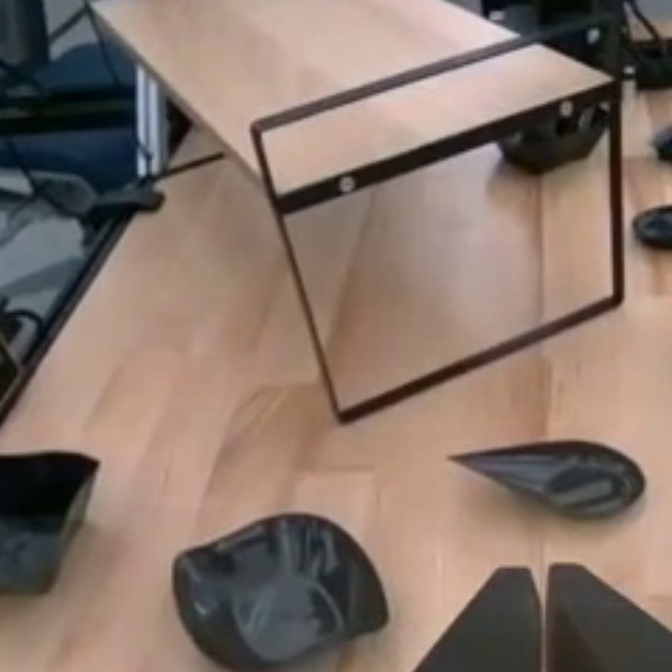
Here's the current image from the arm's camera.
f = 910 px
The real width of the glossy black plate at x=279, y=586 is roughly eighty-four millimetres.
In camera coordinates, the glossy black plate at x=279, y=586 has a depth of four hundred four millimetres.
